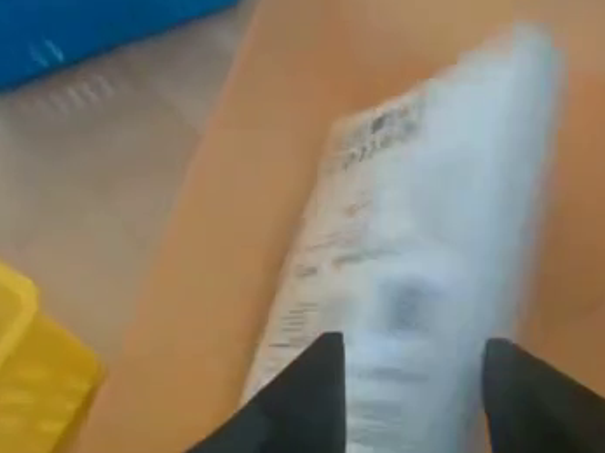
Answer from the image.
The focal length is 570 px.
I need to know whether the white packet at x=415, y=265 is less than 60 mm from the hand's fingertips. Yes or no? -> yes
